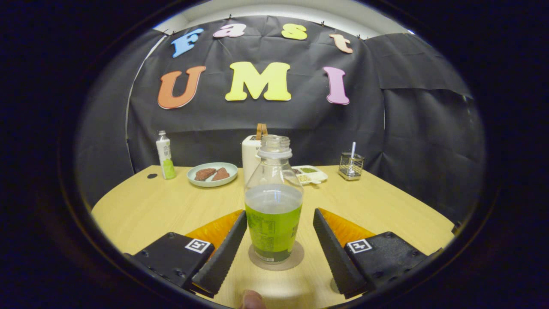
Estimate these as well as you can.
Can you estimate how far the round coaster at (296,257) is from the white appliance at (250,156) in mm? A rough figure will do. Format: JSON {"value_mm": 320}
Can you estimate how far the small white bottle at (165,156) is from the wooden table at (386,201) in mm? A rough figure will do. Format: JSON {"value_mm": 794}
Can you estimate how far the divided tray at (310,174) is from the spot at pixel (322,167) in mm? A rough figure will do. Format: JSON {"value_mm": 189}
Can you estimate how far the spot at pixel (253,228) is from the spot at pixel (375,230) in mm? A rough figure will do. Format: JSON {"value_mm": 265}
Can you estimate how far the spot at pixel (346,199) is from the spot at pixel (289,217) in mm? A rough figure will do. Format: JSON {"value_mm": 306}
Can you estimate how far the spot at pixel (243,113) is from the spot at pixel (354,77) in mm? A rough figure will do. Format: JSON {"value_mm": 768}
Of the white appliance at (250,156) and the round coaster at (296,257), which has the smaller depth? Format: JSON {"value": "round coaster"}
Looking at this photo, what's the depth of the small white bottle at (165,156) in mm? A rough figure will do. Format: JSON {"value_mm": 397}
